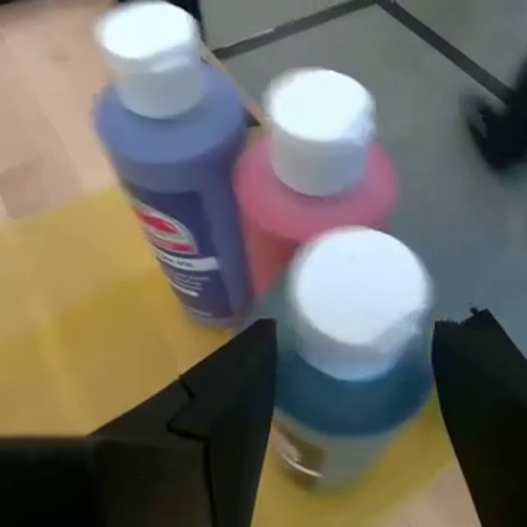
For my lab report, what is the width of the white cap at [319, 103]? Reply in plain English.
roughly 1.0 in
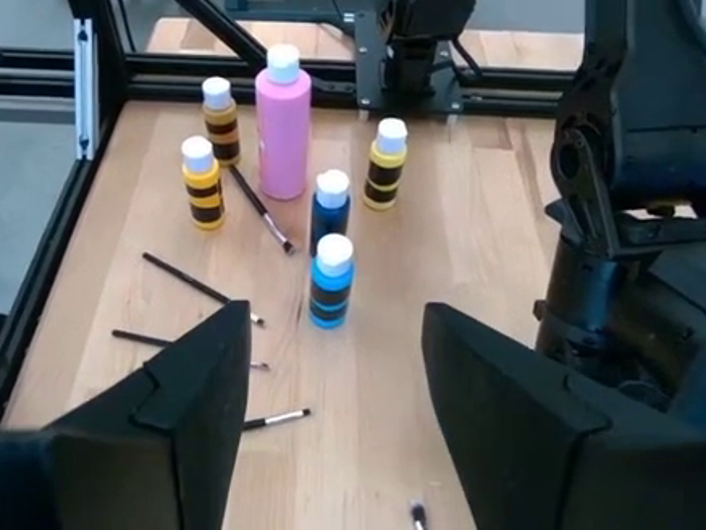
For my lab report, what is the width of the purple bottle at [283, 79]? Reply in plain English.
roughly 1.9 in
